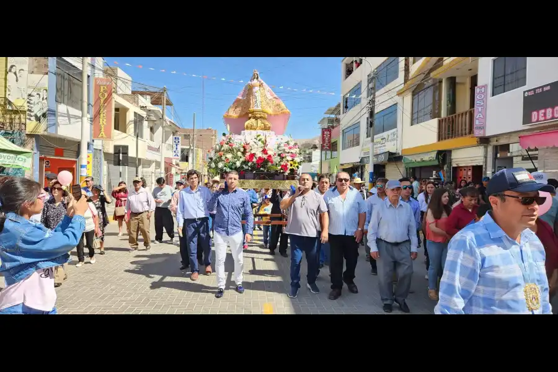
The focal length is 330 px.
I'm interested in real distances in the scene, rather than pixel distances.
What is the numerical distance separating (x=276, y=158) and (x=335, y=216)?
1459 mm

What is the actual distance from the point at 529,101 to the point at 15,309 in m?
12.4

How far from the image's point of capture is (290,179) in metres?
5.95

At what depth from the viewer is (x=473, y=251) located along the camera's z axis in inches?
73.2

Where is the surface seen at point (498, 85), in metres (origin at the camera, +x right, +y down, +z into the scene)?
(7.68, -3.50, 11.59)

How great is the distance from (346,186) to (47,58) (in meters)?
14.4

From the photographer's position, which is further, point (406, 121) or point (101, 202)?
point (406, 121)

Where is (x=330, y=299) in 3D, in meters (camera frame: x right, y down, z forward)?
(0.78, 1.72, 5.05)

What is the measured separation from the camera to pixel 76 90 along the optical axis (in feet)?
54.0

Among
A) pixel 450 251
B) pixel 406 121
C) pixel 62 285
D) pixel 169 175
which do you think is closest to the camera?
pixel 450 251

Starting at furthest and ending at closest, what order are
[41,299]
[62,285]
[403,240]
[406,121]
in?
[406,121] > [62,285] > [403,240] > [41,299]

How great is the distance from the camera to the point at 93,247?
686cm

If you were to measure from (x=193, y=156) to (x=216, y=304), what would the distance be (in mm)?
33937

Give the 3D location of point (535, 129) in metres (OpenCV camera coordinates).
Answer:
(7.66, -1.69, 9.90)

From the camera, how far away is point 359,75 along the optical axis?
2688 cm

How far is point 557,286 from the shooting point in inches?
128

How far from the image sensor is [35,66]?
45.4ft

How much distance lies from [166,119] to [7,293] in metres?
33.5

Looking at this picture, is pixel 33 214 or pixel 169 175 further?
pixel 169 175

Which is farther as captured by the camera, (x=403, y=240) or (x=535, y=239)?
(x=403, y=240)

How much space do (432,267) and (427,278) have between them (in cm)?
131

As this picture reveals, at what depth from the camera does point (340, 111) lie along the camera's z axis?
33.5 meters

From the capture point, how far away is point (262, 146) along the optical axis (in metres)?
5.94
